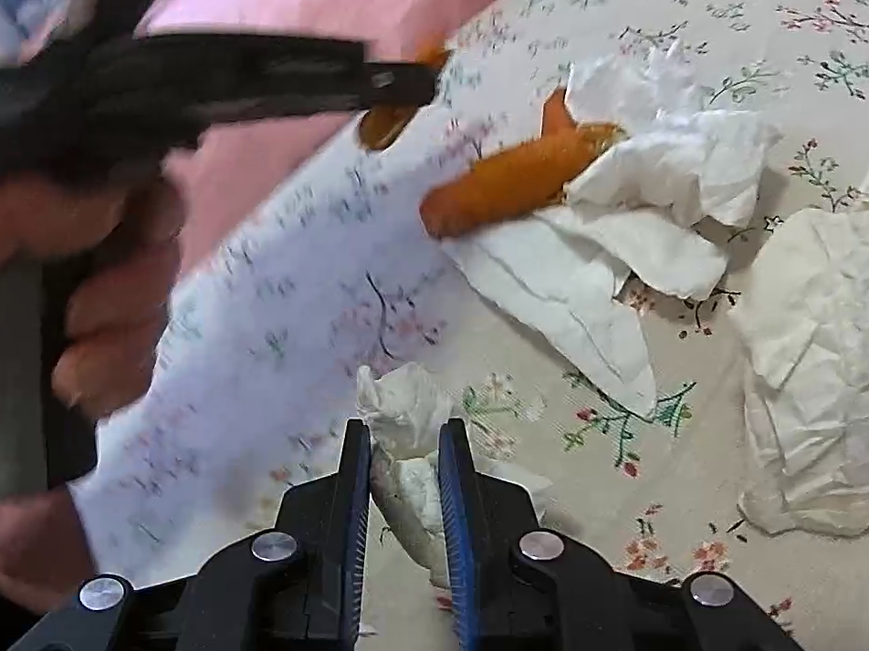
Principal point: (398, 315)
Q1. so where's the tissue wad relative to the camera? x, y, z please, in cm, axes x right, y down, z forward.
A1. (0.1, 3.1, 13.4)

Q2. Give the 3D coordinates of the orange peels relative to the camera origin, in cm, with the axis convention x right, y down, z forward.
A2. (4.1, -4.0, 18.4)

